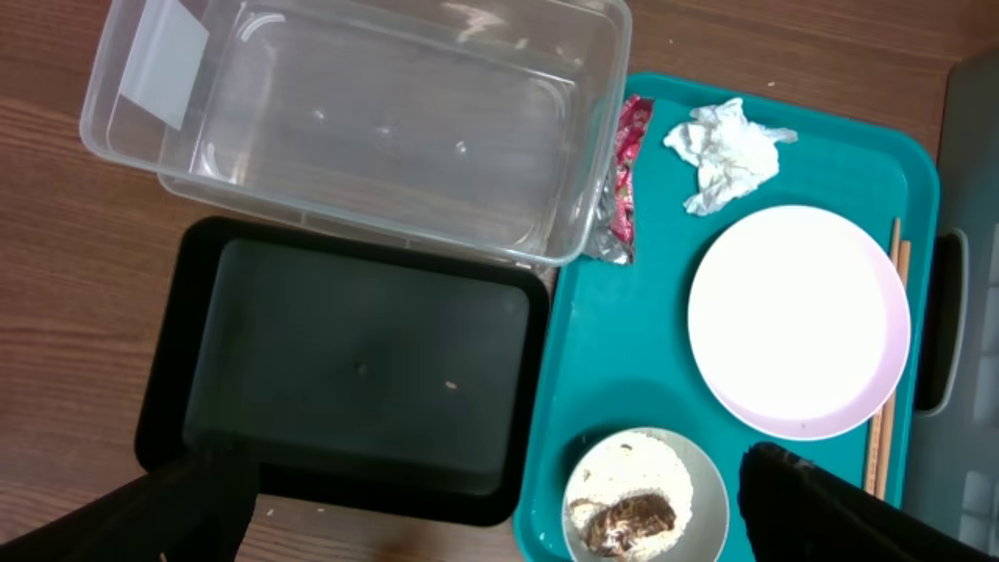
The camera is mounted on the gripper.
Prompt: Would the black tray at (348, 350) have to move leftward in the picture to reach its centre?
Response: No.

Prompt: Would taping a card over the left half of the image leave the white tissue mostly uncovered?
Response: Yes.

Prompt: Someone directly in front of the camera, looking back at it, wants to face the white tissue. Should they turn left or right?
Response: Left.

